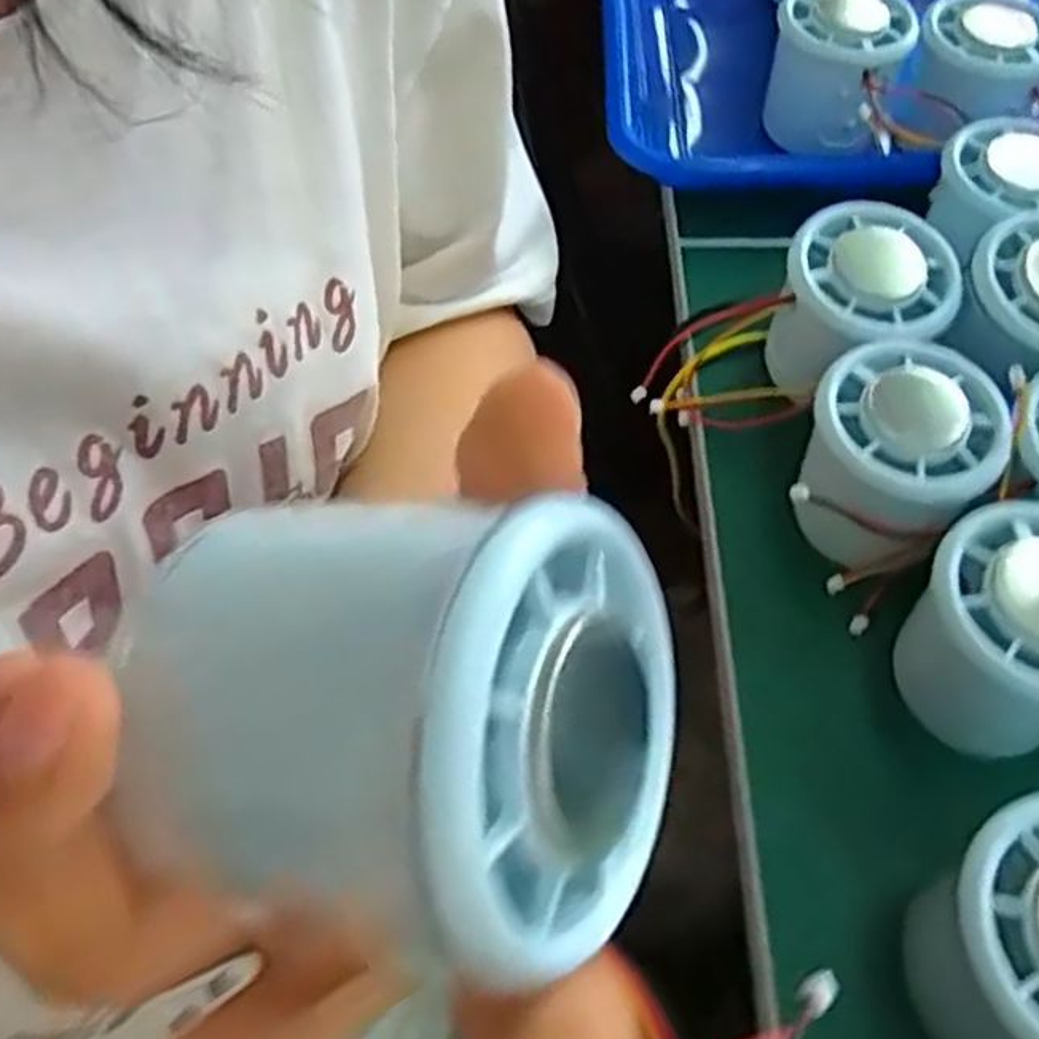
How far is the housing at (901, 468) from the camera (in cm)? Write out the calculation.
Endpoints: (878, 342), (878, 565)
True size ~ 6.9 cm
Apparent size = 565 - 342 = 223 px
Focal length ~ 1000 px
Distance = focal length * true size / apparent size = 1000 * 6.9 / 223 = 30.9 cm
